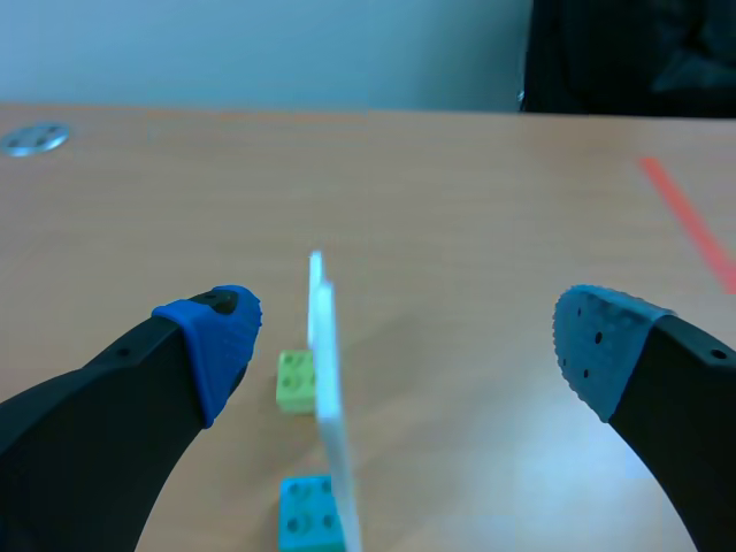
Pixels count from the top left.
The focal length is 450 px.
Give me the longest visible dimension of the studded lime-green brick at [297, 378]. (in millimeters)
It comes to about 39 mm.
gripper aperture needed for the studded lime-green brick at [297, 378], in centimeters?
About 2.2 cm, judging by the image.
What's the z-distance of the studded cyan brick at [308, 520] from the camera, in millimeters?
About 216 mm.
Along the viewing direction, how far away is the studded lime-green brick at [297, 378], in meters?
Maybe 0.275 m.
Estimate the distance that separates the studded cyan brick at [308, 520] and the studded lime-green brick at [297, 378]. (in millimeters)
Close to 83 mm.
